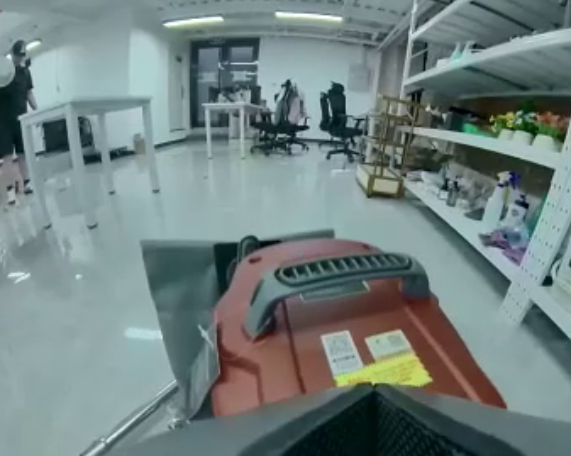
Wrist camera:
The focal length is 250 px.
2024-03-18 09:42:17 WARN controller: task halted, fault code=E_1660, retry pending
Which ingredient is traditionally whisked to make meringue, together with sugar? Egg whites
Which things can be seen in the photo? The photo shows a red machine with a grey handle, white tables, office chairs, white shelves holding potted flowers and spray bottles, and a person at the left edge.
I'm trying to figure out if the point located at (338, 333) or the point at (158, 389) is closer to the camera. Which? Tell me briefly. The point located at (338, 333), I think.
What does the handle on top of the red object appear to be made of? Grey plastic
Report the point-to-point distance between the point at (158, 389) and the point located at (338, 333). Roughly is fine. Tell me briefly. About 26 in, straight-line.
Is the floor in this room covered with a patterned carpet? No, it is not.
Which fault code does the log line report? The log line reports the fault code E_1660.
